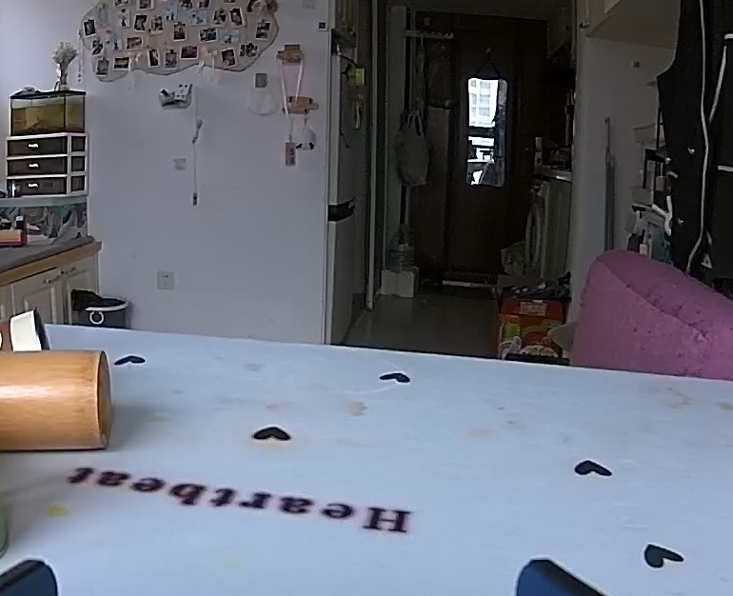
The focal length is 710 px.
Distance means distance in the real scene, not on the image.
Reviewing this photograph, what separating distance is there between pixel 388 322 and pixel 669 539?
3382mm

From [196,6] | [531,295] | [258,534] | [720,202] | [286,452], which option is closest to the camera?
[258,534]

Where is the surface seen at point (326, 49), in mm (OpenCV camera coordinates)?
(-145, -1031, 2821)

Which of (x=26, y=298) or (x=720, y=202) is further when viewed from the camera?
(x=26, y=298)

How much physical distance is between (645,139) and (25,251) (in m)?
2.310

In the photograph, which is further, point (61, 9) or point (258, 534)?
point (61, 9)

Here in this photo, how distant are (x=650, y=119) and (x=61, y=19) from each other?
2.561 meters

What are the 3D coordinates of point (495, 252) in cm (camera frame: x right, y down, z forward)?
(83.1, -30.0, 453.5)

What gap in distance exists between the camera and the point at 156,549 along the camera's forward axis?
1.136ft

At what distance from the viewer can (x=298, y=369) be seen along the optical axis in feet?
2.152

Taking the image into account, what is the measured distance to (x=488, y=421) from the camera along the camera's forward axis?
549 millimetres

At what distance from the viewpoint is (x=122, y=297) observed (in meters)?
3.127

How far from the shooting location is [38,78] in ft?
9.756

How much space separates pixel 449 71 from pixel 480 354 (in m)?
2.079

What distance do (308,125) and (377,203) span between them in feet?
4.022

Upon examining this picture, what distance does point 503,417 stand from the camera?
56.2cm

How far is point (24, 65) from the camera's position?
116.84 inches

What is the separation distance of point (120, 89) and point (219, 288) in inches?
39.81

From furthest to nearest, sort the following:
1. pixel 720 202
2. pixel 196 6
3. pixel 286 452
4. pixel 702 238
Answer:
pixel 196 6 → pixel 702 238 → pixel 720 202 → pixel 286 452

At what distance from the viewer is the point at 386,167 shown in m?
4.203

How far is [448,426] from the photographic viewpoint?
53.8 centimetres

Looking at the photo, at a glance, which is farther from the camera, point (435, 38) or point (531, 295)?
point (435, 38)

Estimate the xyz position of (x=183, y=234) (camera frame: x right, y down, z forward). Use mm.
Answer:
(-795, -287, 3038)
